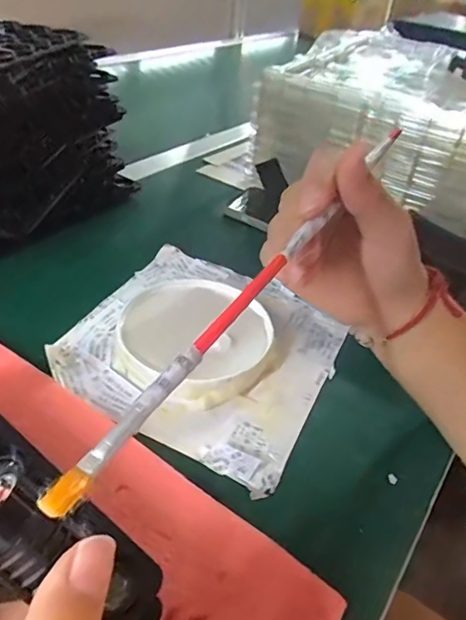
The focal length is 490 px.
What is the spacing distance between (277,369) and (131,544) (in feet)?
0.64

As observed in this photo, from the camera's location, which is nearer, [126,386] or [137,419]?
[137,419]

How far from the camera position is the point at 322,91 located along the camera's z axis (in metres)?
0.54

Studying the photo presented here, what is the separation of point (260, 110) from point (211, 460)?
42.3cm

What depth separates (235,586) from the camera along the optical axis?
0.24m

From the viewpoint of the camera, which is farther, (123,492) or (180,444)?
(180,444)

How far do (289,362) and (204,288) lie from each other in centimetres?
9.7

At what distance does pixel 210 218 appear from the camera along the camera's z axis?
0.58m

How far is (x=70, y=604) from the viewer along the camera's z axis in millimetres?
128

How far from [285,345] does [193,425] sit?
0.11m

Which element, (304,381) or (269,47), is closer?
(304,381)

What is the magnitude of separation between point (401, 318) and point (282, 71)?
1.296ft

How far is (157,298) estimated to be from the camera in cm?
41.2

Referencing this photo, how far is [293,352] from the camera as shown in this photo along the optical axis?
39.9cm

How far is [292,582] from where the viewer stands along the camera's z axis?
0.25 m

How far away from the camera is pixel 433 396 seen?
31.3 centimetres

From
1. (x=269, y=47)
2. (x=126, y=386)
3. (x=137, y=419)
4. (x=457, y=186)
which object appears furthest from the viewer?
(x=269, y=47)

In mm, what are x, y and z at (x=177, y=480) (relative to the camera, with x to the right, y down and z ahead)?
(-32, 100, 286)

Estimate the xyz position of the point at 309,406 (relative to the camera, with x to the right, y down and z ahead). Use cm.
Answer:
(5.5, 7.1, 35.7)

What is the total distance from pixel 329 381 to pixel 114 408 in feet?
0.53

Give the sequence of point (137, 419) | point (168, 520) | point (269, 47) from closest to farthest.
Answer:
1. point (137, 419)
2. point (168, 520)
3. point (269, 47)

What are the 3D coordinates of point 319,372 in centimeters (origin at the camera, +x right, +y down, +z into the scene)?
(6.7, 4.9, 38.3)

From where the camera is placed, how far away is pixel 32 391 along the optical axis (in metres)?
0.33
